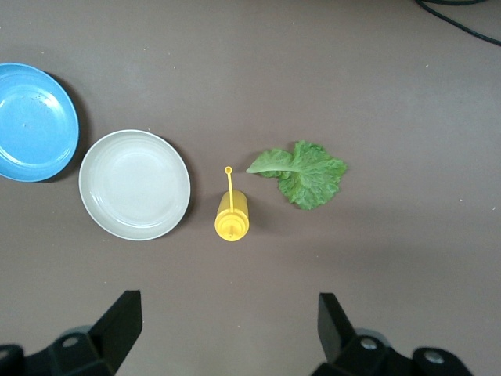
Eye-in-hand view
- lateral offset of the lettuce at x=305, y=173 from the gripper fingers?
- right 107 mm
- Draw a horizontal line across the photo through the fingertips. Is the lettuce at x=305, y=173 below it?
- no
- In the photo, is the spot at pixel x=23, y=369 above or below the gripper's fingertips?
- below
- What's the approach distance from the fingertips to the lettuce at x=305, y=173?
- 372 mm
